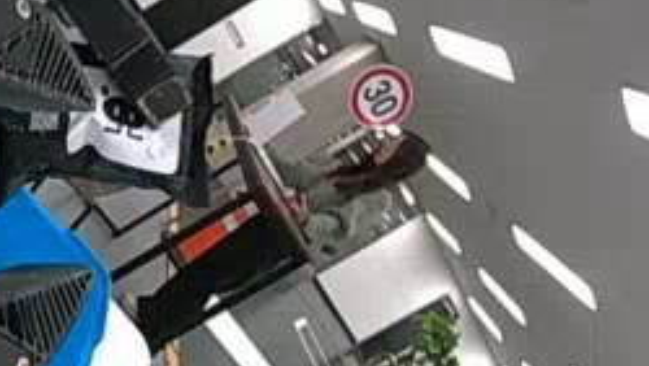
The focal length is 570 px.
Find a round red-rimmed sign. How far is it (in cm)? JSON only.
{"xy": [380, 99], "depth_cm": 400.0}
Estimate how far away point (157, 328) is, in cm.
231.8
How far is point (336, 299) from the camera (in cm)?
914.1
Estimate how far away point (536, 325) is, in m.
6.661
